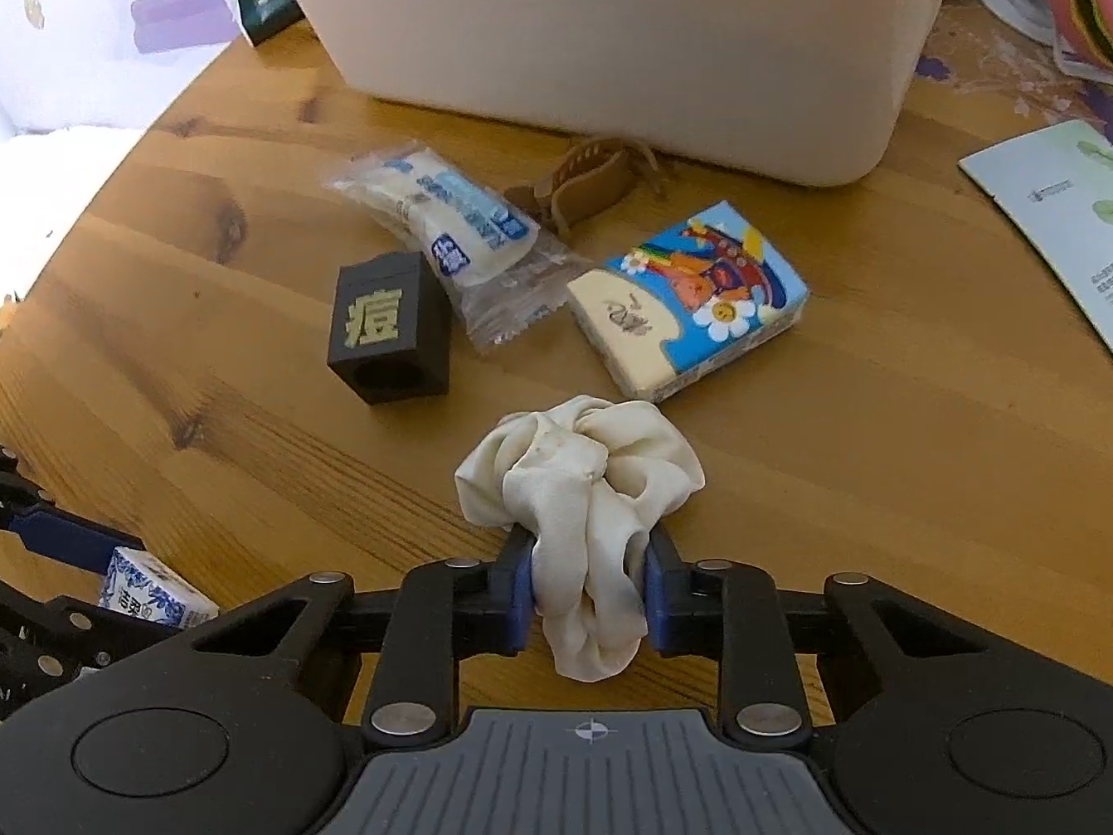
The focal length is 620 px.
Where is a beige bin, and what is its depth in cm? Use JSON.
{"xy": [762, 47], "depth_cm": 16.7}
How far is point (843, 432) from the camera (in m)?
0.19
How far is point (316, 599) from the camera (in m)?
0.08
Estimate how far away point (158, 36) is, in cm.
58.0
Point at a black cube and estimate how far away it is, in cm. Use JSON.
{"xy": [389, 342], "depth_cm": 18.6}
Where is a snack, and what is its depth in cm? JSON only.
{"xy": [707, 290], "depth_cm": 18.9}
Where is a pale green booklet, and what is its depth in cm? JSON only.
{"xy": [1076, 211], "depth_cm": 21.0}
